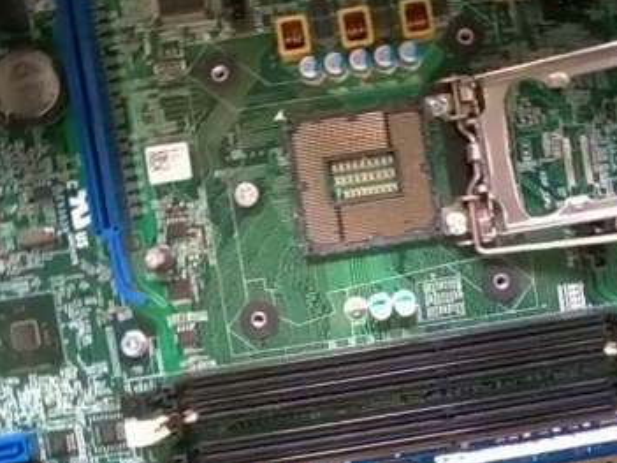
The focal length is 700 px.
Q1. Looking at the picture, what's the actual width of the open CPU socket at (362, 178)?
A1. About 4.0 centimetres, judging by the image.

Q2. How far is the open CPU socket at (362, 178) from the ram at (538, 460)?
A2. I get 9.5 centimetres.

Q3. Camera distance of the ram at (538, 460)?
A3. About 18.5 centimetres from the camera.

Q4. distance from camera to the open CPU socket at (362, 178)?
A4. That's 21.1 centimetres.

